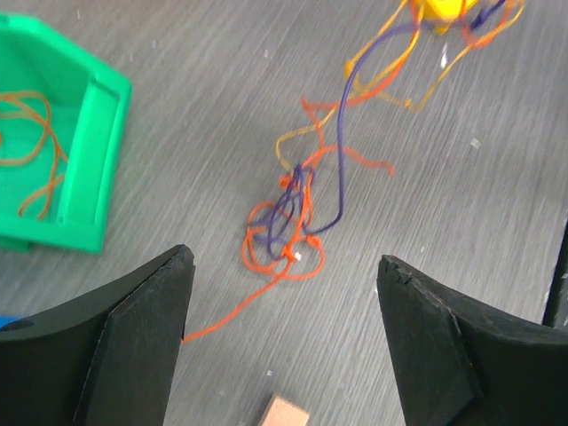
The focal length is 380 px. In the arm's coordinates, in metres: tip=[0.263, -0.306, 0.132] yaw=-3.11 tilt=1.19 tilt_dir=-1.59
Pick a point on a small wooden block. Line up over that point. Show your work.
Small wooden block: at (280, 406)
Going straight down, the gripper lands at: (264, 295)
Offset right in the image ≈ 0.010 m
Offset up in the image ≈ -0.067 m
Image right, in the arm's axes = (cos(yaw), sin(yaw)) = (cos(-3.11), sin(-3.11)) = (-1.000, -0.032)
Image up, in the arm's axes = (-sin(yaw), cos(yaw)) = (0.032, -1.000)
Move = offset right × image right + offset up × image up = 0.010 × (-1.000, -0.032) + (-0.067) × (0.032, -1.000) = (-0.012, 0.067) m
Target = tip + move = (0.263, -0.306) + (-0.012, 0.067) = (0.251, -0.239) m
Distance to move = √((-0.012)² + 0.067²) = 0.068 m
Already lined up (within 0.02 m)? 0.068 ≥ 0.02, so no
